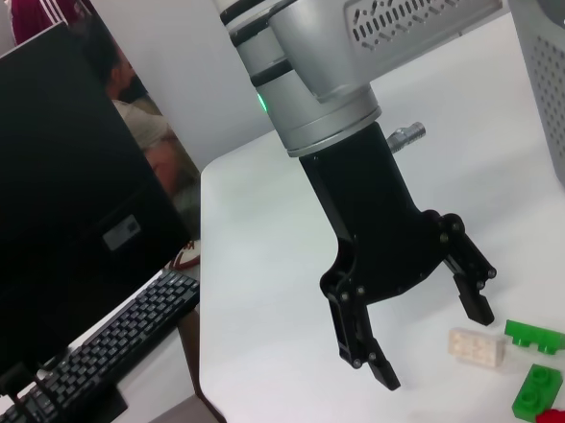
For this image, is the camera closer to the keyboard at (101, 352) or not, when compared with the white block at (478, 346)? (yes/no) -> no
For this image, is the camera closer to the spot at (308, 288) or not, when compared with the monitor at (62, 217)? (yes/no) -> yes
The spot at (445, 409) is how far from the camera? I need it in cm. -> 34
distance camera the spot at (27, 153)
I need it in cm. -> 67
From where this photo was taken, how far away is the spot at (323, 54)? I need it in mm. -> 252
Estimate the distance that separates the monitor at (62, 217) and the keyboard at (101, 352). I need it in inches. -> 9
